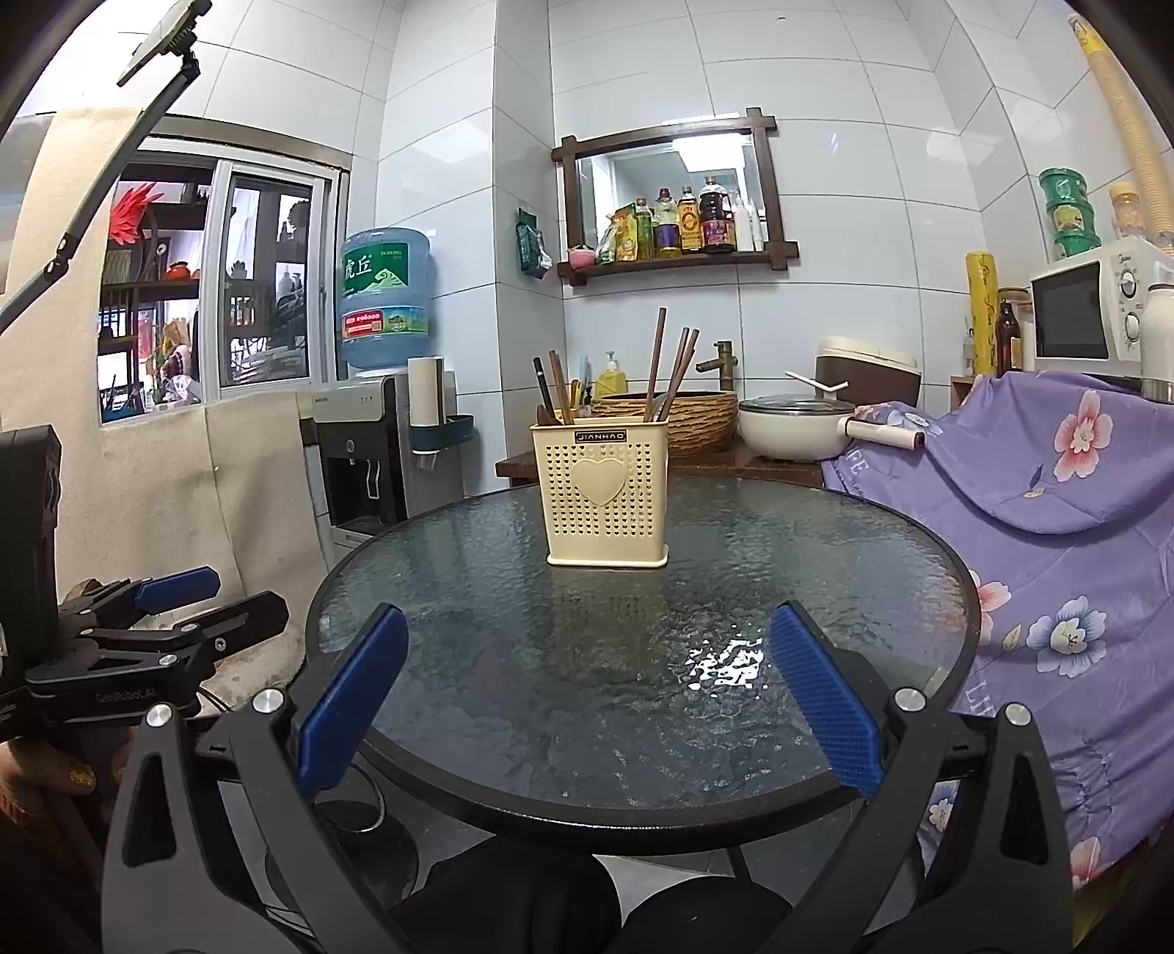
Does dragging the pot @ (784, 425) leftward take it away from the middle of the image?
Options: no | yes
no
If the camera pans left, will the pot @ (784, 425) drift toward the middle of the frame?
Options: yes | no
no
